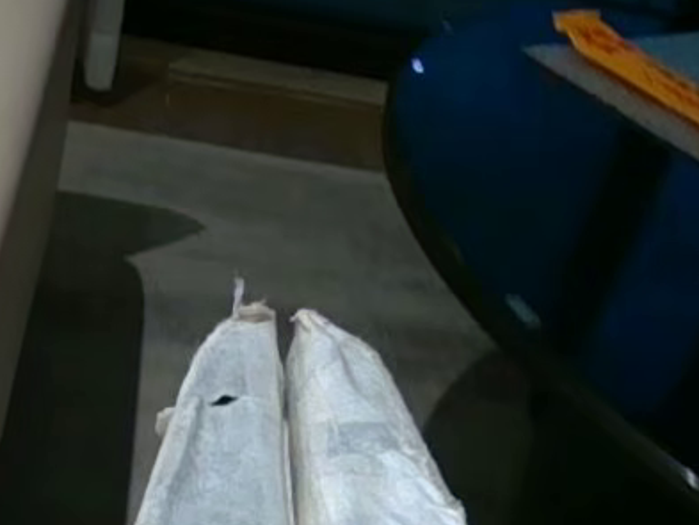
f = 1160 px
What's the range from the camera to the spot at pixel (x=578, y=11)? Approx. 106.9 cm
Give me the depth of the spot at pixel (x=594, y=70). Approx. 97.9 cm
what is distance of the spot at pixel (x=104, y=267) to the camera Approx. 137.6 cm
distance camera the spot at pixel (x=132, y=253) Approx. 141.5 cm
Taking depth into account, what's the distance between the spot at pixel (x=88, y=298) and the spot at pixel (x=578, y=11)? Approx. 60.6 cm
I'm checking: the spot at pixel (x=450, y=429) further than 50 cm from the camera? Yes
